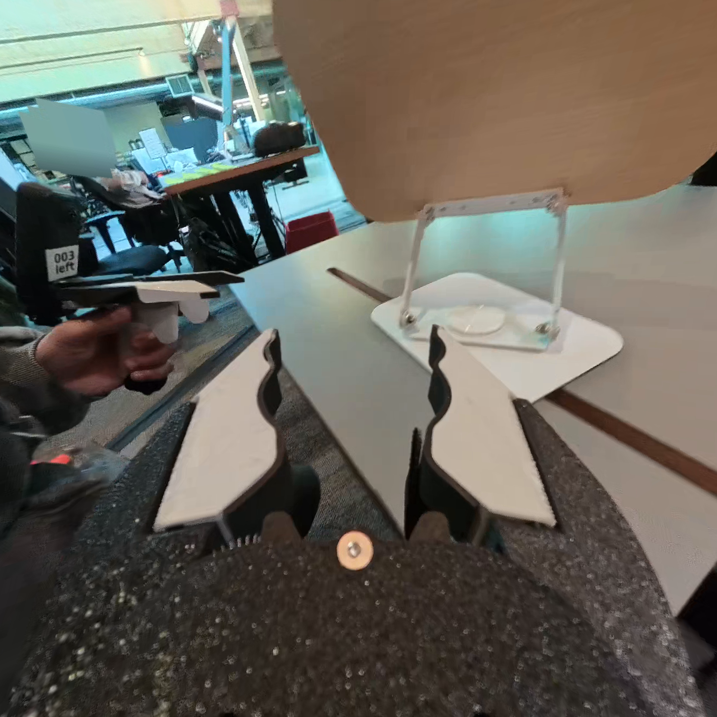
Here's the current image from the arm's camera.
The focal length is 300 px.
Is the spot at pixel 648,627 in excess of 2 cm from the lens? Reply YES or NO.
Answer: YES
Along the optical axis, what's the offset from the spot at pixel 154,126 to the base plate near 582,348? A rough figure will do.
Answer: -438 cm
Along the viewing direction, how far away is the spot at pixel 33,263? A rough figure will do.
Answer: 27 cm
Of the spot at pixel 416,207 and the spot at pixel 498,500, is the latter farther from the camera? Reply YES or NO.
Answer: NO
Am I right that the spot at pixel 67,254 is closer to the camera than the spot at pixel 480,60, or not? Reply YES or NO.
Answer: NO
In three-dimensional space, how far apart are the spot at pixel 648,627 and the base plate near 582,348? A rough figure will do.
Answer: 29 cm
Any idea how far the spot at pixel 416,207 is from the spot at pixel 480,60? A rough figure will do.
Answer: 15 cm
